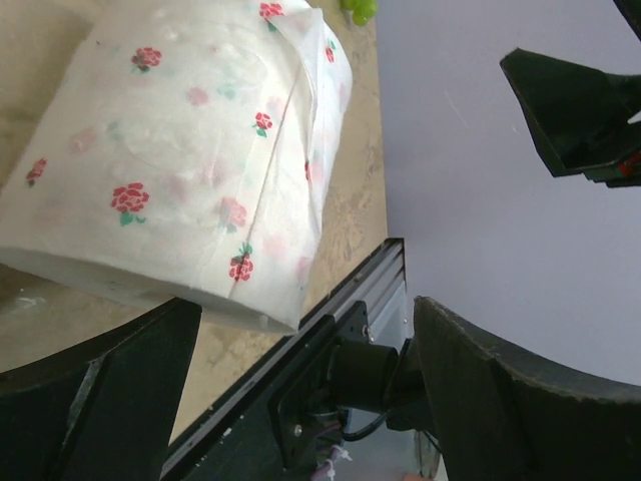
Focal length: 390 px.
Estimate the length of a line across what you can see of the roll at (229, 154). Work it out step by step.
Real size ~ 9.5 cm
Edges: (44, 115), (330, 176)
Apparent size = sqrt((330 - 44)**2 + (176 - 115)**2) = 292 px
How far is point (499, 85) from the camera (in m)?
0.510
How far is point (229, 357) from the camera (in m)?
0.266
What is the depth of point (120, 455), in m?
0.091
